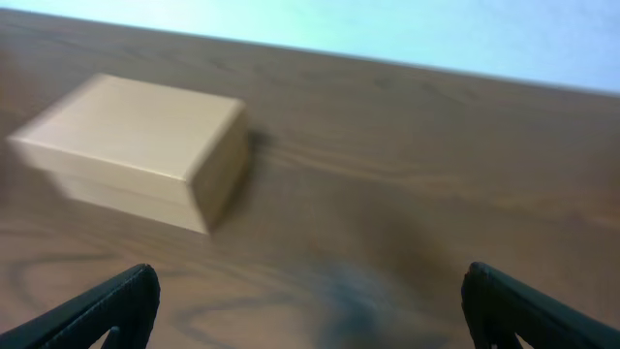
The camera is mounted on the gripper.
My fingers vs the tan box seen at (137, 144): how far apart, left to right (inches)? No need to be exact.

Approximately 7 inches to the left.

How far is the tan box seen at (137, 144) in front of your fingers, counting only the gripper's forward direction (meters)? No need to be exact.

Around 0.23 meters forward.

